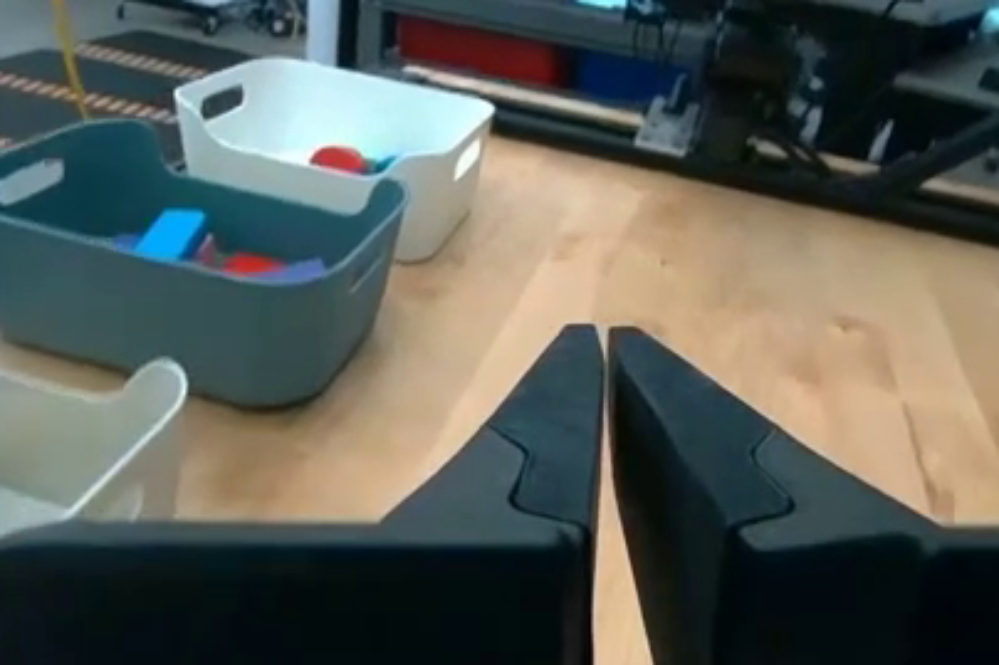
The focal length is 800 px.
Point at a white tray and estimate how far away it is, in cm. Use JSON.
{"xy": [312, 105], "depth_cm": 64.9}
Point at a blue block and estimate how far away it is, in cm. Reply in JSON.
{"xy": [176, 236], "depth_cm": 43.1}
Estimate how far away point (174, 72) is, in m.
3.510
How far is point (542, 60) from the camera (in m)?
2.730
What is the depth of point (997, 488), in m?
0.403
